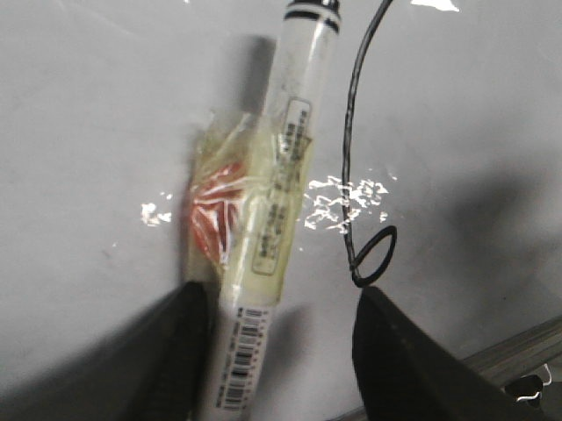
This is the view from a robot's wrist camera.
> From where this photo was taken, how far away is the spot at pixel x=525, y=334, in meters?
~0.223 m
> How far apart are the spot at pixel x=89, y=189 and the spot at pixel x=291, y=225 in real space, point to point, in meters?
~0.053 m
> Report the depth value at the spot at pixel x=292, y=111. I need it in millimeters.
~104 mm
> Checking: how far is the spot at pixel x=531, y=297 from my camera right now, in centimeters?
~22.3 cm
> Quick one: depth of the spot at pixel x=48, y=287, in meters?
~0.110 m
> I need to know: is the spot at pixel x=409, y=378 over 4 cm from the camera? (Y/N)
Y
